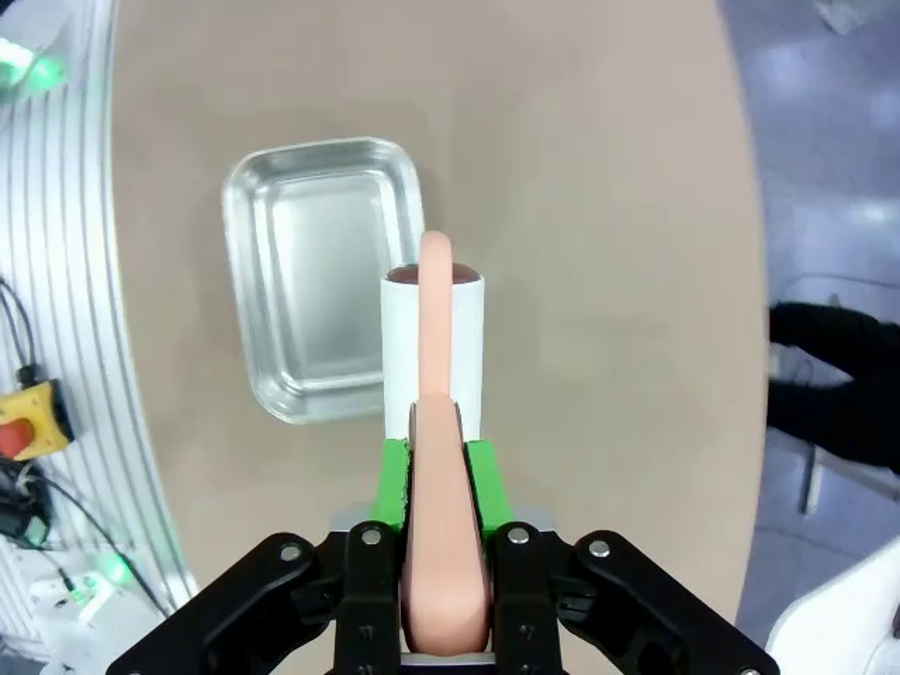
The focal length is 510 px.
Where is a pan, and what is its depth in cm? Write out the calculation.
Pixel: (324, 267)
Edge pixels: (313, 144), (349, 417)
Size in pixels = √((349 - 313)² + (417 - 144)²) = 275 px
Real size ≈ 18.8 cm
Depth = focal length × real size / size in pixels = 510 × 18.8 / 275 = 34.9 cm
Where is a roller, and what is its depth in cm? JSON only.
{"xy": [433, 345], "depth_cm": 16.2}
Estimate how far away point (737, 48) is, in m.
1.241
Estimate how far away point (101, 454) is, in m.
0.503
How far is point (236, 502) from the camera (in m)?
0.395
